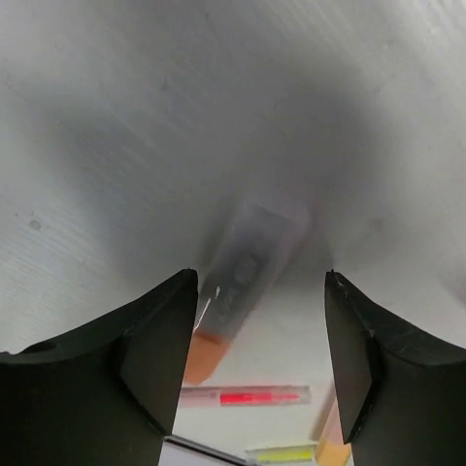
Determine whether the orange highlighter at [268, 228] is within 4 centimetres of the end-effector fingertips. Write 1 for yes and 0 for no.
1
